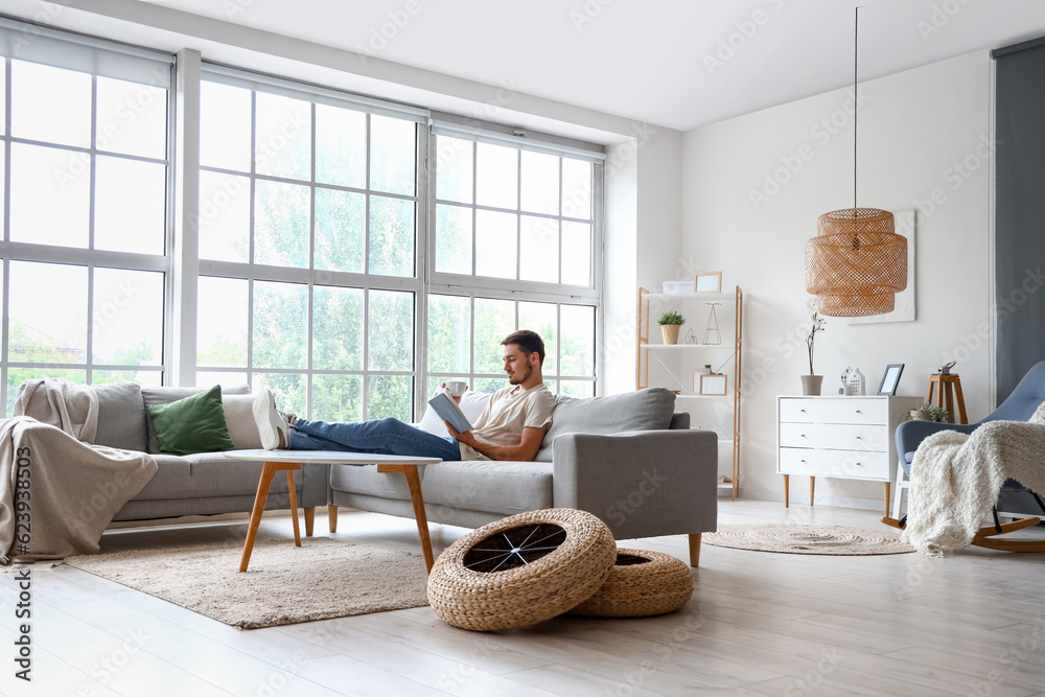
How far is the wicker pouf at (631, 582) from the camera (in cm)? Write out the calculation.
Edge pixels: (576, 606), (684, 605)
Actual span ≈ 30.9 cm
Apparent span = √((684 − 576)² + (606 − 605)²) = 108 px
Focal length ≈ 930 px
Distance from the camera = focal length × actual span ÷ apparent span = 930 × 30.9 ÷ 108 = 266.1 cm
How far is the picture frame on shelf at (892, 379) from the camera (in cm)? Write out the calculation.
Edge pixels: (896, 363), (885, 395)
Actual span ≈ 20.8 cm
Apparent span = √((896 − 885)² + (395 − 363)²) = 34 px
Distance from the camera = focal length × actual span ÷ apparent span = 930 × 20.8 ÷ 34 = 568.9 cm
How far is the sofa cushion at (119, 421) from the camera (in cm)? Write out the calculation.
Edge pixels: (119, 382), (119, 448)
Actual span ≈ 31.7 cm
Apparent span = 448 − 382 = 66 px
Distance from the camera = focal length × actual span ÷ apparent span = 930 × 31.7 ÷ 66 = 446.7 cm
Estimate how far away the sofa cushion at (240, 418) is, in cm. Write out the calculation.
Edge pixels: (237, 394), (246, 449)
Actual span ≈ 27.9 cm
Apparent span = √((246 − 237)² + (449 − 394)²) = 56 px
Distance from the camera = focal length × actual span ÷ apparent span = 930 × 27.9 ÷ 56 = 463.3 cm
